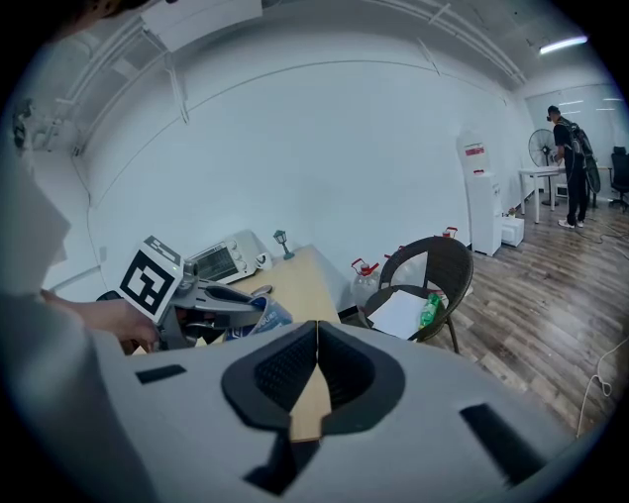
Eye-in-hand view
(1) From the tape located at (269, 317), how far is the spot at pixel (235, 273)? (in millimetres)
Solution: 762
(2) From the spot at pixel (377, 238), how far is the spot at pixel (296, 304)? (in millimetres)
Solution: 891
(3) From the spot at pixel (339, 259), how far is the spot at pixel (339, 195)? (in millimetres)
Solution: 467
